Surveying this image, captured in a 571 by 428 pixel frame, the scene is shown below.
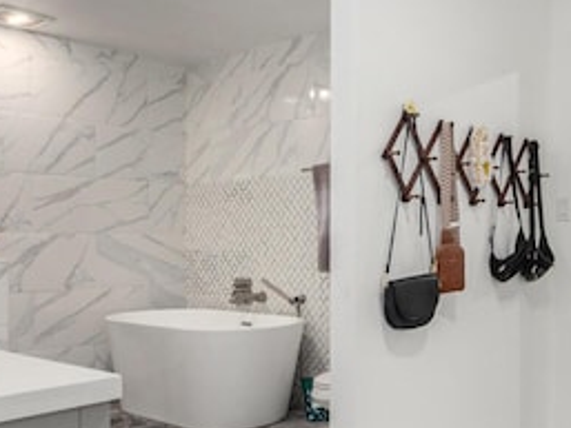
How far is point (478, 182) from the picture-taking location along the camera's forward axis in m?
2.84

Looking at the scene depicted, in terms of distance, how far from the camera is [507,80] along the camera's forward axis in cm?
304

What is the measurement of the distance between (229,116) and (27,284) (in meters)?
1.69

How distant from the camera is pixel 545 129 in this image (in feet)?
10.7

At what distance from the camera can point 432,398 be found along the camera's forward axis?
2637mm

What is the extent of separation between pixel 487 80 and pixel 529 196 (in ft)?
1.85

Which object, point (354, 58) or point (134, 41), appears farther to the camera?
point (134, 41)

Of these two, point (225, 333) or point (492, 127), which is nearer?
point (492, 127)

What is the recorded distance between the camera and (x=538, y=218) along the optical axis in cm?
313

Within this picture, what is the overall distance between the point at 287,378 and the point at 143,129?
2.16m

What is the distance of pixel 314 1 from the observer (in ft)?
13.4

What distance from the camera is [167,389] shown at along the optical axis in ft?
14.3

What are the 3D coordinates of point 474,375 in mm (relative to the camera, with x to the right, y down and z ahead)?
(768, 660, 2842)

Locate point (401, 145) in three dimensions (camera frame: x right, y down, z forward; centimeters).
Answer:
(42, -24, 255)

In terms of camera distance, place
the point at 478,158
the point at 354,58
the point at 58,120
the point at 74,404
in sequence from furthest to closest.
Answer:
the point at 58,120 > the point at 478,158 > the point at 354,58 > the point at 74,404

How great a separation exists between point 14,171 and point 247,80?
1.56 meters

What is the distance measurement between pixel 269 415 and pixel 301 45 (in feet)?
7.71

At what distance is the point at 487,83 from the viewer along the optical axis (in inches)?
116

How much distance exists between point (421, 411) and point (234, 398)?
5.76 ft

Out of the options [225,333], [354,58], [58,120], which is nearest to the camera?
[354,58]

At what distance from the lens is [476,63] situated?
2885mm

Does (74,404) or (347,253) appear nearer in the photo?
(74,404)

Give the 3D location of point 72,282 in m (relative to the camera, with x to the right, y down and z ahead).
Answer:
(-1.33, 0.45, 5.05)
